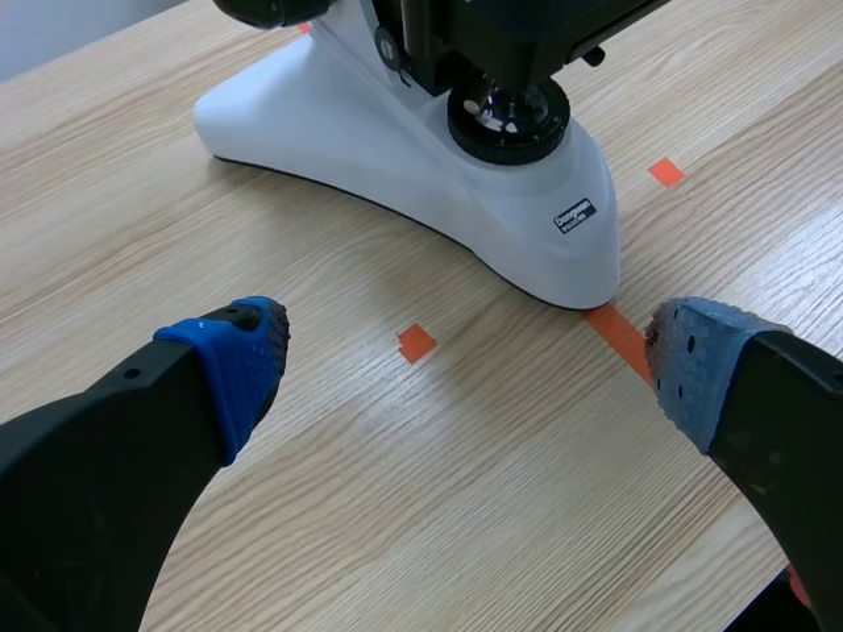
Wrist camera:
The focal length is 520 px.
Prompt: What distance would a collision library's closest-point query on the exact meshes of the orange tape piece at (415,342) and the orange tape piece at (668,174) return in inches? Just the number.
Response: 7.7

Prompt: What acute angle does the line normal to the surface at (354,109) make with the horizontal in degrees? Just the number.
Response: 63

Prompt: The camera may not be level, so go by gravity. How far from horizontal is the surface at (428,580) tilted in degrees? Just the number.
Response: 0

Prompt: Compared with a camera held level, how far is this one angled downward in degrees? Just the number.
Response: 63

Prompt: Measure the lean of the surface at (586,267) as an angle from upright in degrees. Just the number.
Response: 29

